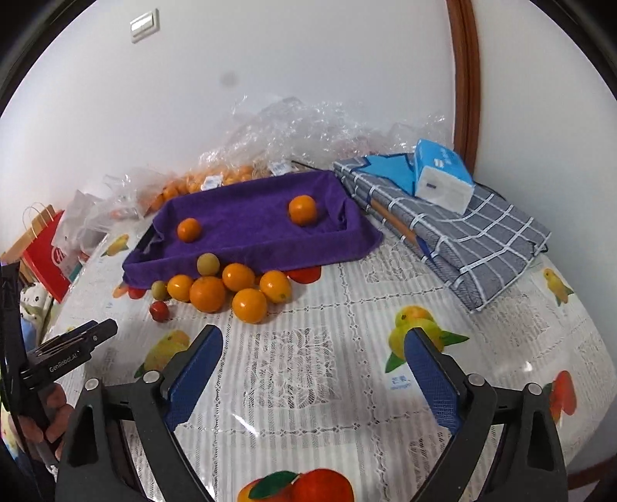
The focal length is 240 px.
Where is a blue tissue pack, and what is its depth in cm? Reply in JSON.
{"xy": [444, 182], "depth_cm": 29.2}
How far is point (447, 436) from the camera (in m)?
0.12
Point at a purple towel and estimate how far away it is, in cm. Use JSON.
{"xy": [247, 227], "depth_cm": 34.9}
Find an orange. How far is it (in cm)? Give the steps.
Location: (249, 306)
Opposite edges: (231, 306), (267, 306)
Size in the image = 267 - 231 = 36 px
Actual size ≈ 3.4 cm
Distance = focal length × actual size / size in the image = 240 × 3.4 / 36 = 22.7 cm
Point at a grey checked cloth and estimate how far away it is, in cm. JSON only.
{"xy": [482, 250], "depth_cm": 23.5}
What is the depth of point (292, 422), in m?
0.15
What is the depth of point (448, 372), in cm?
7.0
